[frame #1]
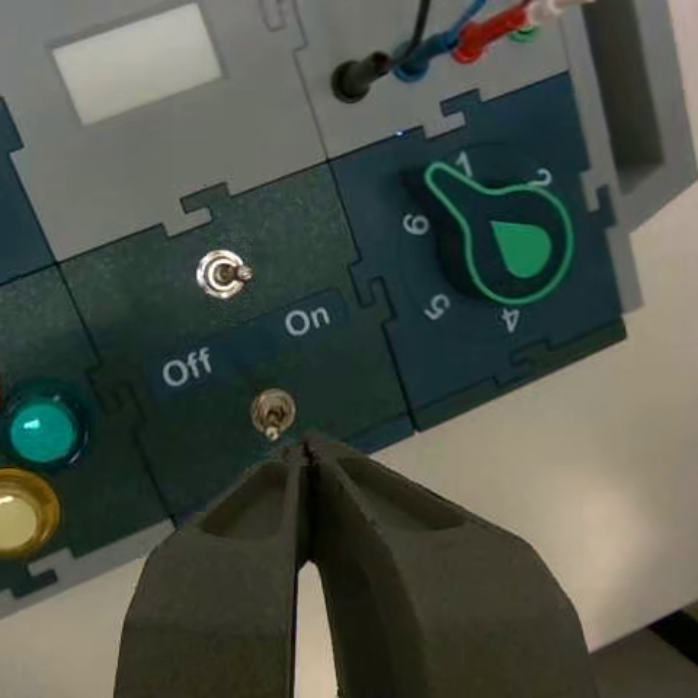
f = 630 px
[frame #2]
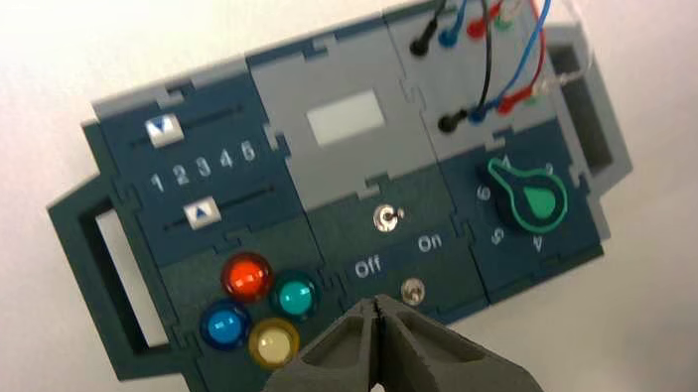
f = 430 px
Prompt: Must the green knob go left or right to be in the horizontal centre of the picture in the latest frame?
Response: left

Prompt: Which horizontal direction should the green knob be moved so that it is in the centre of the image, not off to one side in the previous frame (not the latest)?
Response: left

